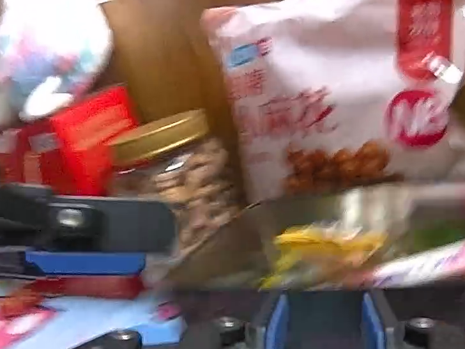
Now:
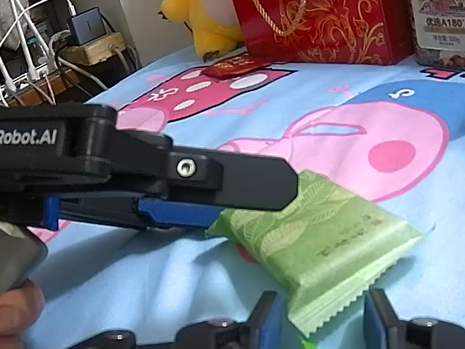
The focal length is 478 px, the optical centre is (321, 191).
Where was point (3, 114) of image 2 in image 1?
moved
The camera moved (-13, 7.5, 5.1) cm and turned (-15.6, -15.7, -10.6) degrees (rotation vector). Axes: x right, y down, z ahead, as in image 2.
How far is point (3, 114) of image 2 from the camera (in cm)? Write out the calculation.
In image 1: it moved, so can't triangulate
Estimated depth ≈ 11.2 cm
